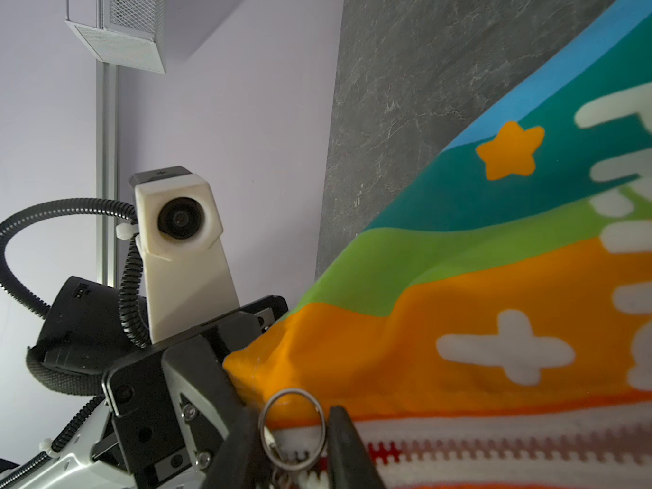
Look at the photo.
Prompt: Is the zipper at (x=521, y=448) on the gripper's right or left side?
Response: right

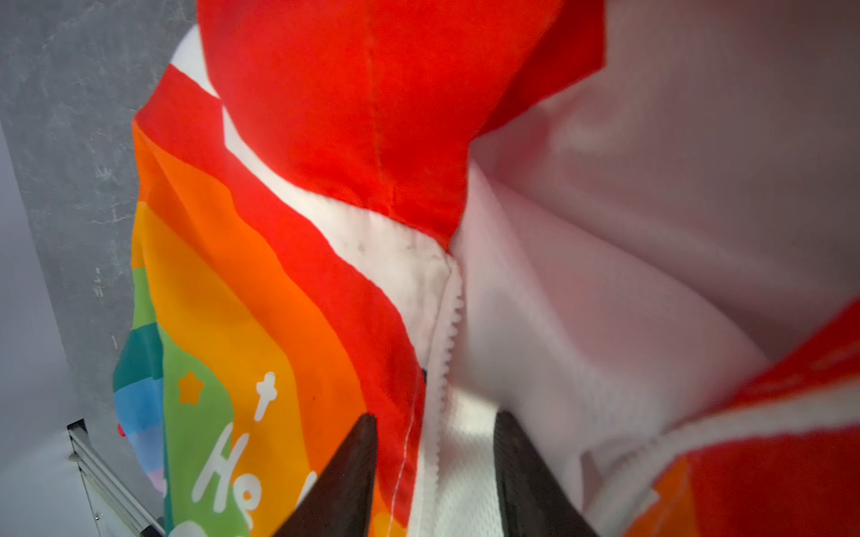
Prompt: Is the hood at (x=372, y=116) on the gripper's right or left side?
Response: left

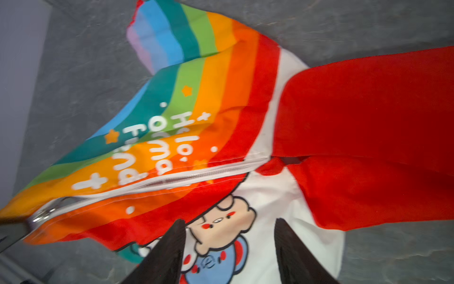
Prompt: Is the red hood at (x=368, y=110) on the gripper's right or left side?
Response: right

